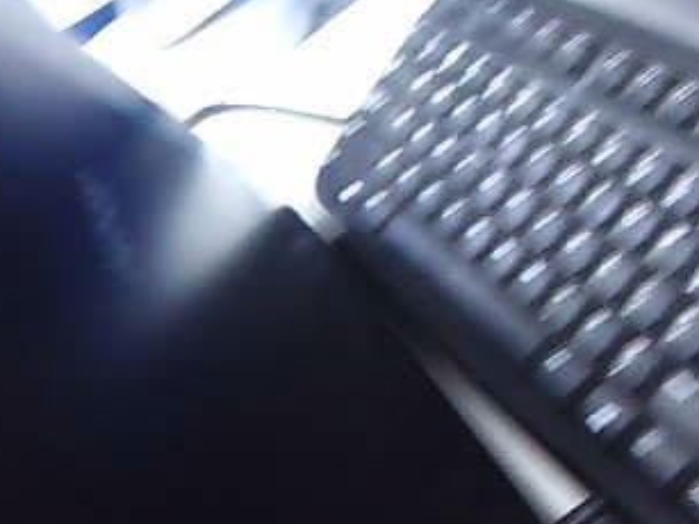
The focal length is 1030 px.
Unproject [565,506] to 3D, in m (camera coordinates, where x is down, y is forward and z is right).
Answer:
(0.077, 0.332, 0.068)

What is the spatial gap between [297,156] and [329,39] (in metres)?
0.106

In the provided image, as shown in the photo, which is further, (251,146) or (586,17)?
(251,146)

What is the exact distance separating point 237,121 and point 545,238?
0.282 metres

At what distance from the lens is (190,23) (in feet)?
2.326

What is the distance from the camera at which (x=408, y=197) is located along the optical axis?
1.486ft

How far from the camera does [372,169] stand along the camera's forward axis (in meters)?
0.479

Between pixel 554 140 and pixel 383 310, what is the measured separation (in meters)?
0.098

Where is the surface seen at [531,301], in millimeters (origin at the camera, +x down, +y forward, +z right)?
(14, 379, 66)

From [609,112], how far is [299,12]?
367 millimetres

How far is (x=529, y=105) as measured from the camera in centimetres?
42.3

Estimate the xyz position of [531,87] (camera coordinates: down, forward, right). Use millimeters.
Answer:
(-72, 427, 76)

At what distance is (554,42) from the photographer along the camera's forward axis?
16.90 inches

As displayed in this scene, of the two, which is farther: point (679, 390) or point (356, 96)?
point (356, 96)

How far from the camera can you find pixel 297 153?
1.848 ft

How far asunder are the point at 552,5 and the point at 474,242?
113 millimetres

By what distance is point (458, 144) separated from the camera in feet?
1.459

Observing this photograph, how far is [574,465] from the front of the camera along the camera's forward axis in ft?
1.120

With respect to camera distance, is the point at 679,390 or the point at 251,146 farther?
the point at 251,146

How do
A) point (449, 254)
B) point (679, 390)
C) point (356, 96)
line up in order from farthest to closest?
1. point (356, 96)
2. point (449, 254)
3. point (679, 390)

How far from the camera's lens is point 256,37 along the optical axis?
2.265 feet

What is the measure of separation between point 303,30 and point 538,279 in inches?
15.20

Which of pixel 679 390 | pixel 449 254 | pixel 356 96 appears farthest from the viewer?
pixel 356 96
